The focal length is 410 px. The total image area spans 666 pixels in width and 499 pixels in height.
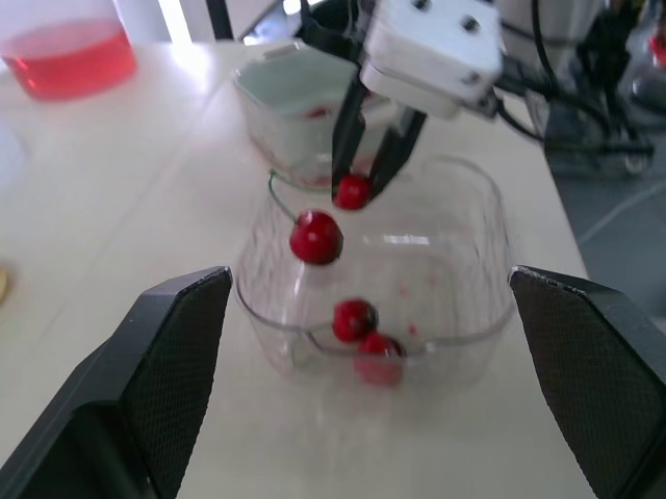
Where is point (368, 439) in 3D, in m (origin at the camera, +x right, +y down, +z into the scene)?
(0.019, 0.104, 0.226)

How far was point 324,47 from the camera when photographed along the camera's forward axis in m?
0.200

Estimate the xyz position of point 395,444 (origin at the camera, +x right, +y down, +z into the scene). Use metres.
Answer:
(0.033, 0.106, 0.223)

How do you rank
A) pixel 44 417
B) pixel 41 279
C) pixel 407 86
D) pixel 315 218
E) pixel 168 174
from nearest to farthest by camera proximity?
1. pixel 44 417
2. pixel 407 86
3. pixel 315 218
4. pixel 41 279
5. pixel 168 174

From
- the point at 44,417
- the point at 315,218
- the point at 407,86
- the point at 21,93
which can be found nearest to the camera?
the point at 44,417

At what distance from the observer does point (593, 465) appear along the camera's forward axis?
69mm

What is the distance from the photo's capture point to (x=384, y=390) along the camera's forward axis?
0.799ft

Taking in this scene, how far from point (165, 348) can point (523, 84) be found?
17.7 centimetres

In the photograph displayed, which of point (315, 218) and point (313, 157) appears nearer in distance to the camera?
point (315, 218)

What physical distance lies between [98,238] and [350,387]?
0.873ft

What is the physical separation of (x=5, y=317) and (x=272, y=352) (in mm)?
215

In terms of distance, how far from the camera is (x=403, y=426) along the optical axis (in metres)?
0.230

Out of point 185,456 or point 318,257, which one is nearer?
point 185,456

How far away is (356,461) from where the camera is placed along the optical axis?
8.61 inches

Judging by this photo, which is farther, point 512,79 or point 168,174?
point 168,174

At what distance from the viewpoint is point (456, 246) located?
322 mm

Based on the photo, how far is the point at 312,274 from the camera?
30.9 cm

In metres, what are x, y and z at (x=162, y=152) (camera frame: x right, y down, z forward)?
(-0.193, -0.111, 0.457)

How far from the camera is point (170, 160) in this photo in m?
0.443

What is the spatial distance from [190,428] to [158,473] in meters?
0.010

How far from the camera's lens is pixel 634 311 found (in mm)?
68

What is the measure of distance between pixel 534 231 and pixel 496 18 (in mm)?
212

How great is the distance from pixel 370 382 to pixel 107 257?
246mm
